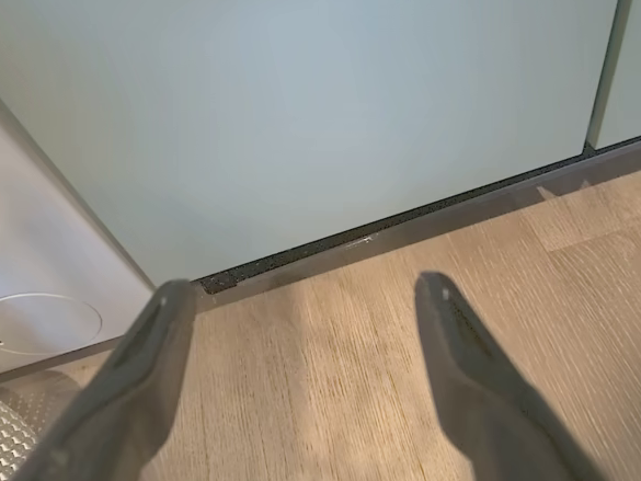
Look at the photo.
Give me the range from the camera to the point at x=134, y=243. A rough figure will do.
45 centimeters

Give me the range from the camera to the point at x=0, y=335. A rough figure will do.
50 centimeters

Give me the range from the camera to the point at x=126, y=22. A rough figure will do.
30 centimeters

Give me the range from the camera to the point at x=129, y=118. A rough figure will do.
35 centimeters

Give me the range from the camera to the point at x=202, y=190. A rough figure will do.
42 centimeters

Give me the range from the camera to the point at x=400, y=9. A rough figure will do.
34 centimeters

